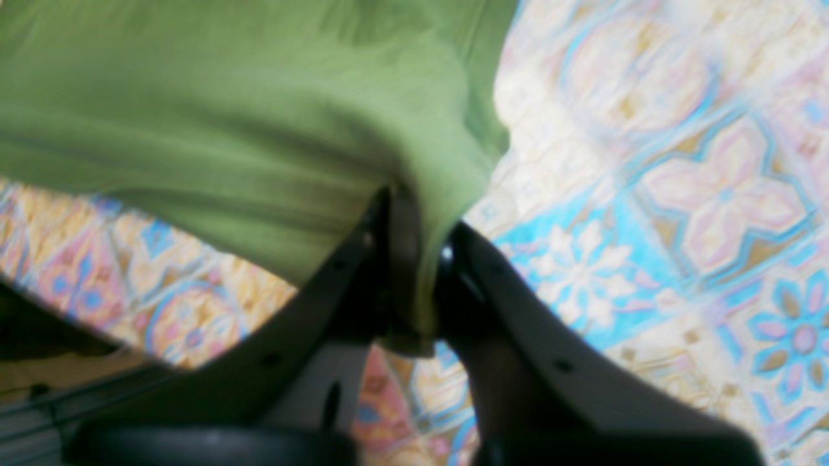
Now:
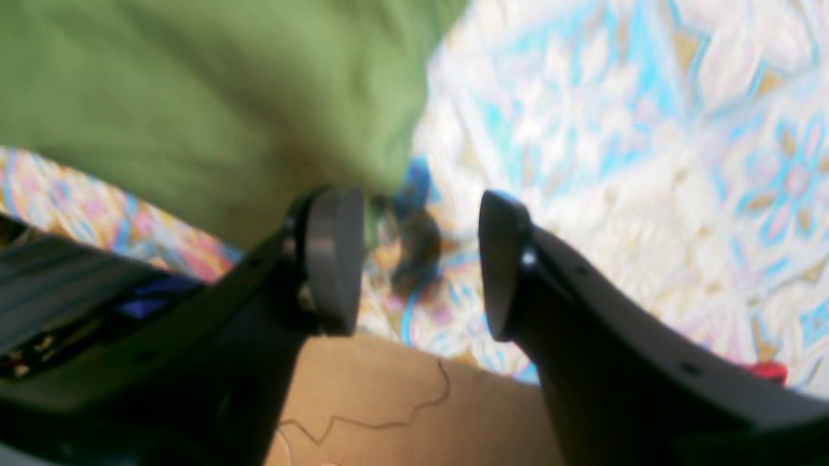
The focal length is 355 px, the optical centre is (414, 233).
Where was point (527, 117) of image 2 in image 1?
[542, 285]
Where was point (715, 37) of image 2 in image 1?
[693, 218]
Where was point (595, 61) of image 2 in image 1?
[592, 243]
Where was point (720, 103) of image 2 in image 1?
[712, 273]
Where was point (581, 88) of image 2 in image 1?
[583, 264]
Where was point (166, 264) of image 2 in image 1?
hidden
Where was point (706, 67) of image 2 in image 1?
[690, 245]
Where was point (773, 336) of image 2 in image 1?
out of view
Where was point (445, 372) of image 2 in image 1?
out of view
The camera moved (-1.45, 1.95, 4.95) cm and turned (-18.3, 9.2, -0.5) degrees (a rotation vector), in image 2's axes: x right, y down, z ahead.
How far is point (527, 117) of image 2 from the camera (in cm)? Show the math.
In image 1: (542, 285)
Lens distortion: small
Corrected for the turn = (542, 285) rotated by (18.3, -9.2, 0.5) degrees = (481, 171)
Disparity in y = 171 − 117 = 54 px
Pixels from centre = 171 − 233 = -62 px
Depth = (focal length × move down − pixels from centre × move ahead) ÷ disparity = (355 × 1.95 − (-62) × 4.95) ÷ 54 = (692.25 − (-306.9)) ÷ 54 = 999.15 ÷ 54 = 18.5 cm
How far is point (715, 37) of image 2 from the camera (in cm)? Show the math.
In image 1: (693, 218)
Lens distortion: small
Corrected for the turn = (693, 218) rotated by (18.3, -9.2, 0.5) degrees = (624, 109)
Disparity in x = 624 − 715 = -91 px
Pixels from centre = 624 − 414 = 210 px
Depth = (focal length × move right − pixels from centre × move ahead) ÷ disparity = (355 × (-1.45) − 210 × 4.95) ÷ (-91) = (-514.75 − 1039.5) ÷ (-91) = -1554.25 ÷ (-91) = 17.1 cm
